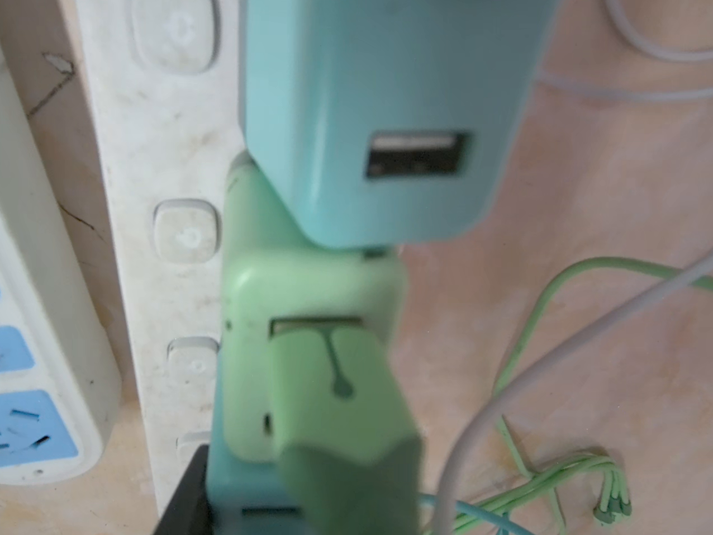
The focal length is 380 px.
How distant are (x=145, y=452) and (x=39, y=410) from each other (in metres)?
0.079

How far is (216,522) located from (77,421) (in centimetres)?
7.5

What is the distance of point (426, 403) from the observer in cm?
20.8

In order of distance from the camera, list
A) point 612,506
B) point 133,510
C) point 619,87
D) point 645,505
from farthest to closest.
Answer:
point 645,505 → point 612,506 → point 133,510 → point 619,87

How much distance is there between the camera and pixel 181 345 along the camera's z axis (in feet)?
0.333

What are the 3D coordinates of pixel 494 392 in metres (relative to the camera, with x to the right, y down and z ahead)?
(0.067, 0.059, 0.218)

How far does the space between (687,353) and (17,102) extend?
1.031 ft

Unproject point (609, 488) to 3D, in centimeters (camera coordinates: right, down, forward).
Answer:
(16.3, 13.8, 30.8)

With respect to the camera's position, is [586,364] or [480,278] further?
[586,364]

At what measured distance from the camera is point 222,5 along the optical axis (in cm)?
6.4

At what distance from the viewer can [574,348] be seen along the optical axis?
215 millimetres

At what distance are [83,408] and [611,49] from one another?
0.196 metres

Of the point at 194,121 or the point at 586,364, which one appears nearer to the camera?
the point at 194,121

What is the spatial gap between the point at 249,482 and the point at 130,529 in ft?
0.664

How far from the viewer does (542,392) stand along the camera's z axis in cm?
23.0

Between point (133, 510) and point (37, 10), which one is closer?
point (37, 10)

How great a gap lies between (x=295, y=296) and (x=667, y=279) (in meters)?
0.211

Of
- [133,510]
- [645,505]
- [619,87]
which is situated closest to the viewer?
[619,87]

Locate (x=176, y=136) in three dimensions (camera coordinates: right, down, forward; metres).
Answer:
(-0.039, -0.026, 0.073)

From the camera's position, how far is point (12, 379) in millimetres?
93

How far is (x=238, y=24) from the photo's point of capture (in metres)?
0.066

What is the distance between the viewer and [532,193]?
15.4 cm

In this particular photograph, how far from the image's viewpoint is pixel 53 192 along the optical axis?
96 mm
